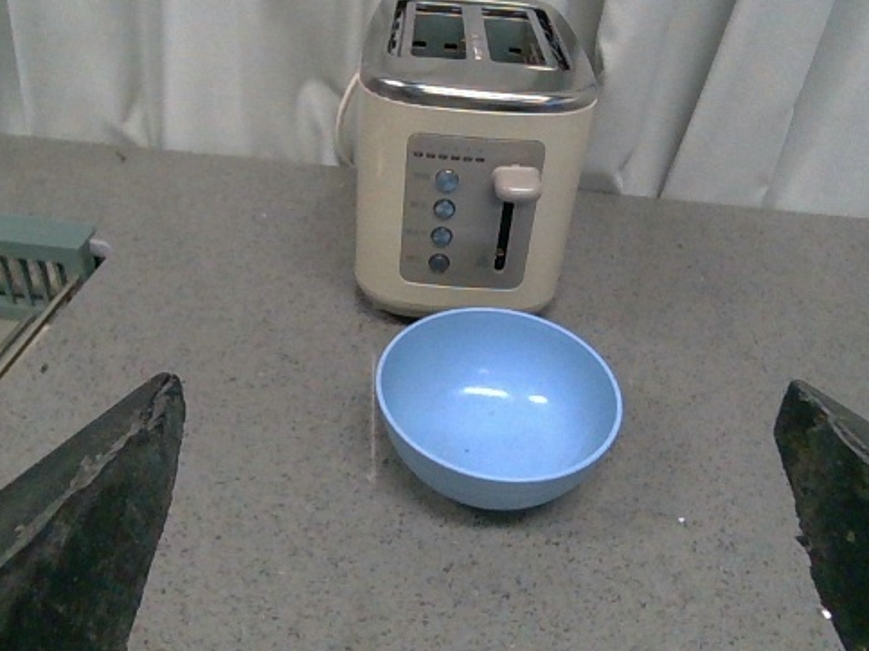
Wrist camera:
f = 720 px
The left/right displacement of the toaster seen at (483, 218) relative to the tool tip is 0.039 m to the right.
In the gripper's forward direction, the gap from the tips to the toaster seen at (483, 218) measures 0.339 m.
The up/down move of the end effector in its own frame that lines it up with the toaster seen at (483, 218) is 0.136 m down.
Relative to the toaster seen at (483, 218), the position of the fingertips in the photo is lower.
